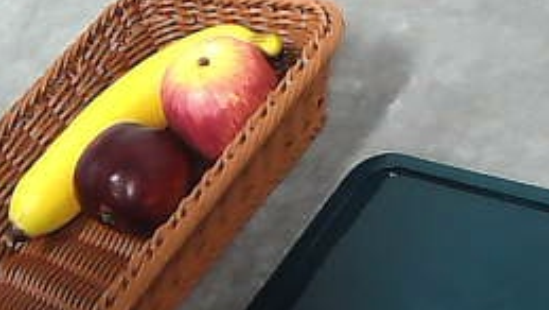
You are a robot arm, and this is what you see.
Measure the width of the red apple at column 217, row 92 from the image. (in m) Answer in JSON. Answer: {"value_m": 0.069}
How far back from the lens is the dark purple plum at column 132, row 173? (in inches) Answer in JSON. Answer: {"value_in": 20.7}
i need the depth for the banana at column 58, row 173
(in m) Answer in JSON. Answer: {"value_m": 0.563}
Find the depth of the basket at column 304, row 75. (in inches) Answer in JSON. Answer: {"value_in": 21.1}
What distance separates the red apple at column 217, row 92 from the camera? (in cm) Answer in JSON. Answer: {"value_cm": 53.6}
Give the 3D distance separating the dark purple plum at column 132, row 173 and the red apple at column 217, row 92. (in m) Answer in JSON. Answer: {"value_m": 0.065}
